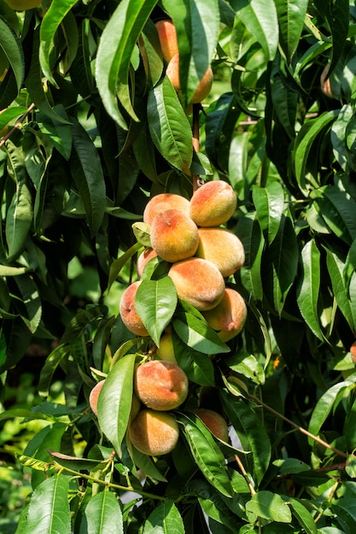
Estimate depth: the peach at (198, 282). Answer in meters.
~1.005 meters.
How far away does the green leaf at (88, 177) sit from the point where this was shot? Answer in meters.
~1.173 meters.
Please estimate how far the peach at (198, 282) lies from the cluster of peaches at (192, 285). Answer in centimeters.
~0.7 centimeters.
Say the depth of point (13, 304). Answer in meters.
~1.347 meters.
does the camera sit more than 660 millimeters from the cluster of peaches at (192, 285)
Yes.
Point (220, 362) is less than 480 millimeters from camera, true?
No.
